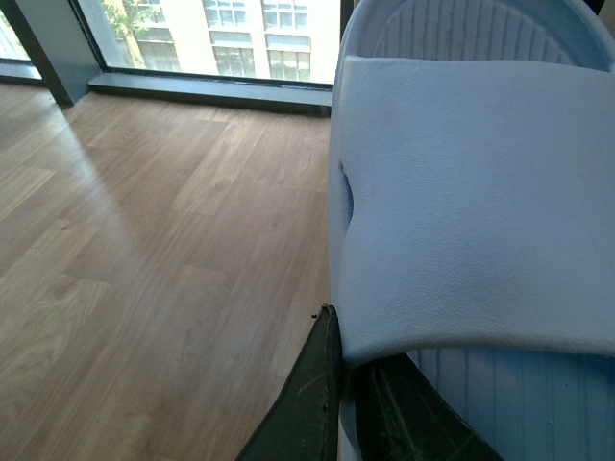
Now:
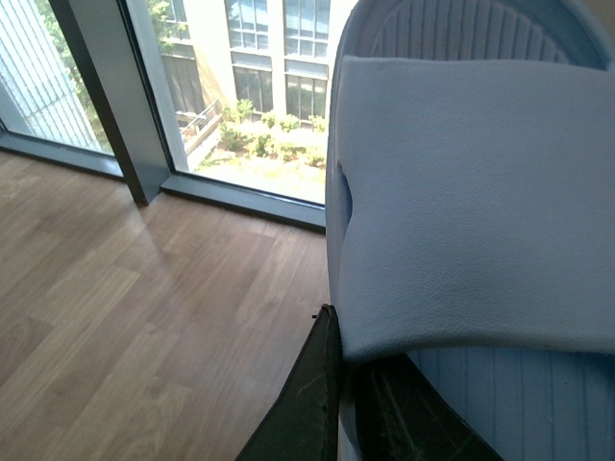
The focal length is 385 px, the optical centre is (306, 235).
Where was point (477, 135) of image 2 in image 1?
moved
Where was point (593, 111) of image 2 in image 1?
moved
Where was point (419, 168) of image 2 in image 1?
moved
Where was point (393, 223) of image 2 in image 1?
moved
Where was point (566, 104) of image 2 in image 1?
moved
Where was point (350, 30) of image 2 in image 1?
moved
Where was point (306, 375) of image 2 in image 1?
on the gripper
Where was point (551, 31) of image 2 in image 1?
moved
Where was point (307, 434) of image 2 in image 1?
on the gripper
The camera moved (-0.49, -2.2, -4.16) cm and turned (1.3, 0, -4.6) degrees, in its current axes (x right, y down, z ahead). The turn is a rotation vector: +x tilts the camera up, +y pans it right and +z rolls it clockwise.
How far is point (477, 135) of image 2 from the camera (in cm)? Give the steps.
Match in image 1: it moved, so can't triangulate
Depth ≈ 9.4 cm
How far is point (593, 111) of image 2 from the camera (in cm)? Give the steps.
Match in image 1: it moved, so can't triangulate
Depth ≈ 10.1 cm
